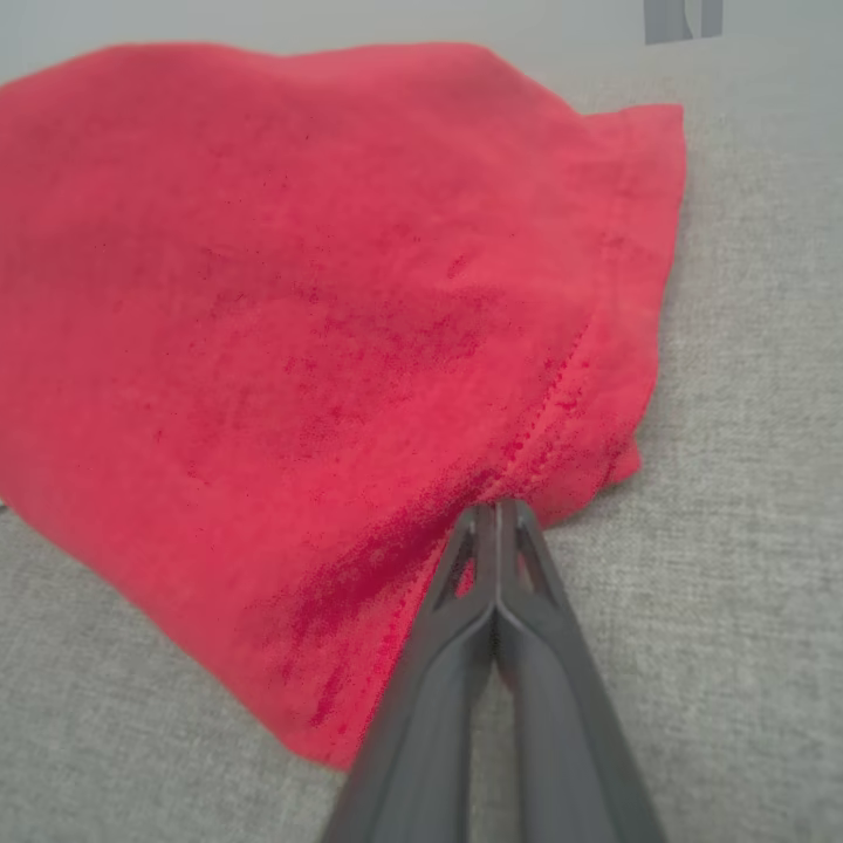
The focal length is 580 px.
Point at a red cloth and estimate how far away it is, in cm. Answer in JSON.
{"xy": [296, 265], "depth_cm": 10.1}
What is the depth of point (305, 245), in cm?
10.1
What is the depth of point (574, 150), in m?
0.146
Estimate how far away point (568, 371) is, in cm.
10.8
